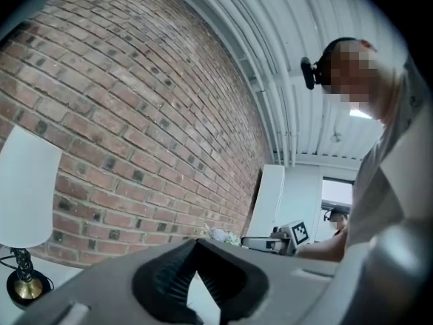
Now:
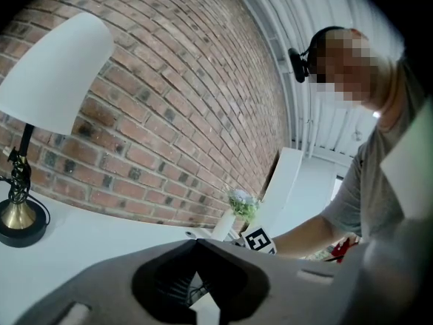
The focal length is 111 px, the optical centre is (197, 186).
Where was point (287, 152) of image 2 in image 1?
[269, 168]
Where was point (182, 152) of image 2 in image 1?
[156, 206]
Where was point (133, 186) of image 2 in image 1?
[115, 244]
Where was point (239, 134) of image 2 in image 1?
[214, 170]
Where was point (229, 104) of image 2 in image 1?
[200, 145]
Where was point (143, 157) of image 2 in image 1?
[120, 219]
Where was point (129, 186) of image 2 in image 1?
[112, 246]
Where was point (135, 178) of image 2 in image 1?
[116, 238]
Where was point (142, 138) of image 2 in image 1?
[115, 204]
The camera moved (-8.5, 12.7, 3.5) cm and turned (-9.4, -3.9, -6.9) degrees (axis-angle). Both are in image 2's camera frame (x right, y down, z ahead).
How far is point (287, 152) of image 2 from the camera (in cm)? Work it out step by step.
Match in image 1: (269, 168)
Lens distortion: too large to triangulate
Depth ≈ 117.6 cm
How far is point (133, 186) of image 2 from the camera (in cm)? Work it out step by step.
Match in image 1: (115, 244)
Lens distortion: too large to triangulate
Depth ≈ 35.8 cm
